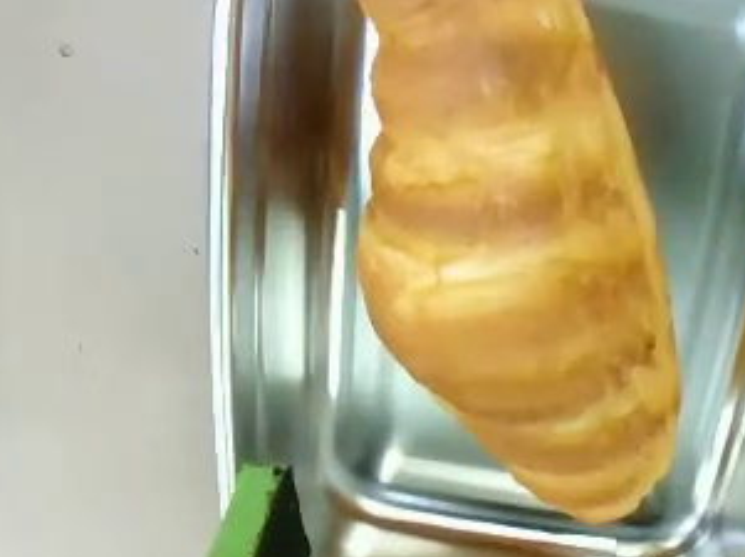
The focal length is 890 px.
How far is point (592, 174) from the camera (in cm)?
13.7
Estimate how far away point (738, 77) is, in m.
0.194
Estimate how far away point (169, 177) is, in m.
0.215
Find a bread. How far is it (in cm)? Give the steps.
Position in the image: (511, 263)
Edges: (365, 227), (636, 168)
Apparent size = √((636 - 365)² + (227 - 168)²) = 277 px
Actual size ≈ 4.6 cm
Distance from the camera = focal length · actual size / apparent size = 890 · 4.6 / 277 = 14.8 cm
